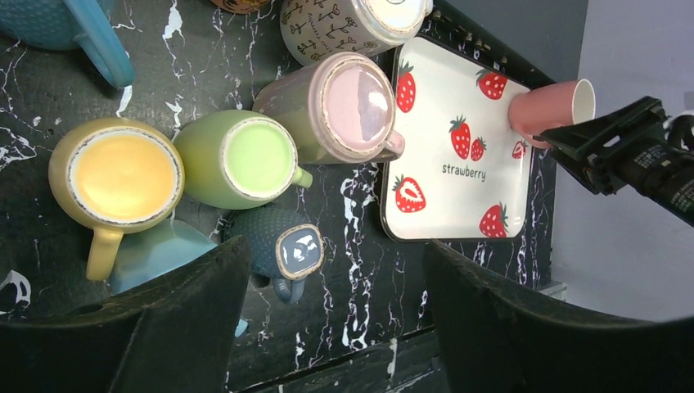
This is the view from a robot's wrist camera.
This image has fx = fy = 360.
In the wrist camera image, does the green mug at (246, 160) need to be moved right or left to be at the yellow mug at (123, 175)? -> left
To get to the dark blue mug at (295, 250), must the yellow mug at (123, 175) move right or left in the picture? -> right
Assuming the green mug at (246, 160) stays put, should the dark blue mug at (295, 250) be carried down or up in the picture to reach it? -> up
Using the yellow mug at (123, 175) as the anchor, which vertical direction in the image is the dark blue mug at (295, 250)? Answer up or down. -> down
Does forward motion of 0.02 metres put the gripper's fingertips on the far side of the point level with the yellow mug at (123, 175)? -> no
